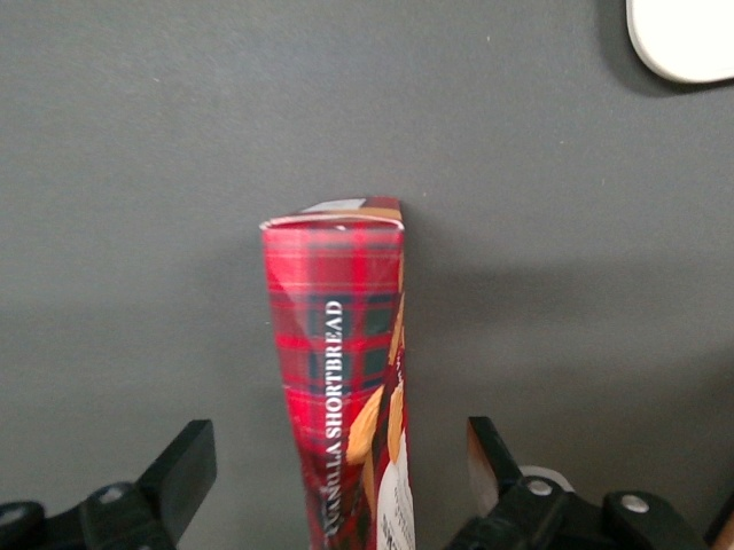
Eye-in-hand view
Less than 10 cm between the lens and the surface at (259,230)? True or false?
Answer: False.
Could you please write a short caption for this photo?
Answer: A red tartan shortbread box rests on a grey surface near black gripper fingers.
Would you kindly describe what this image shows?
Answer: The image shows a slim red plaid package with white lettering on a plain grey surface, with black gripper parts at the lower left and right and part of a rounded white object in the top right corner.
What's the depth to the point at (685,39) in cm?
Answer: 20.3 cm or so.
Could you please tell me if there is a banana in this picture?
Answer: No, there isn't.
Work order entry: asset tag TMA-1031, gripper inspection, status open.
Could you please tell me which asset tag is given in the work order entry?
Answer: TMA-1031
